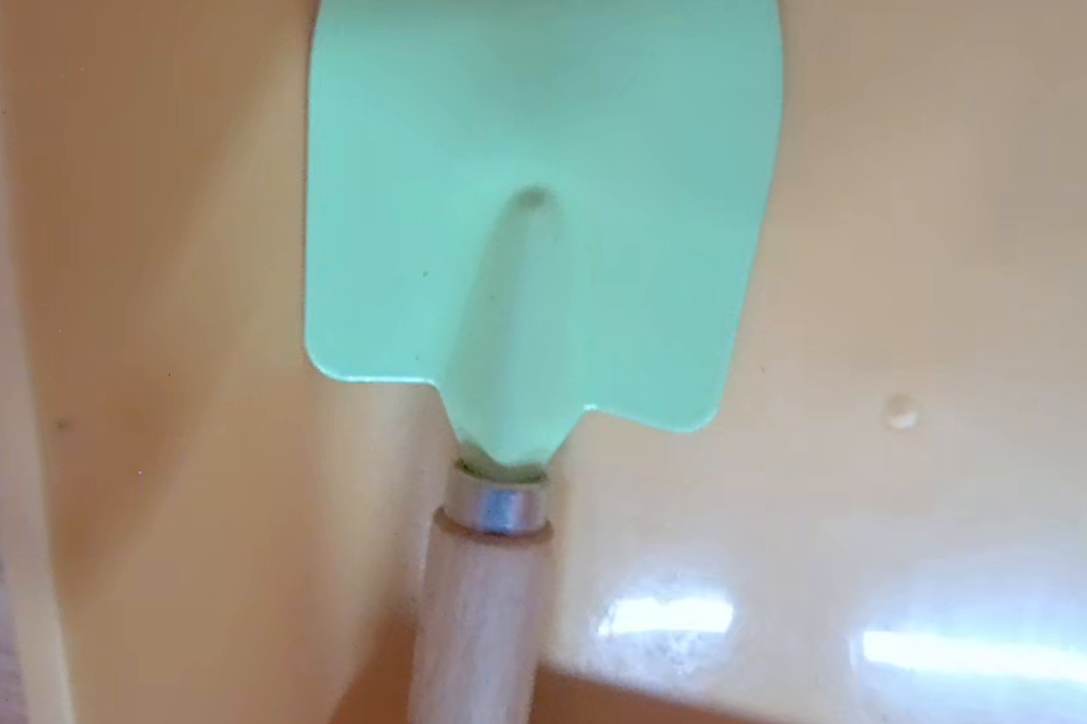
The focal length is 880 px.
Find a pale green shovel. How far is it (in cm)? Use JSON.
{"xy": [544, 39], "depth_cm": 13.1}
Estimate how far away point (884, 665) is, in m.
0.161
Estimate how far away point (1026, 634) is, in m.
0.153
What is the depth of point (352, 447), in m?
0.163
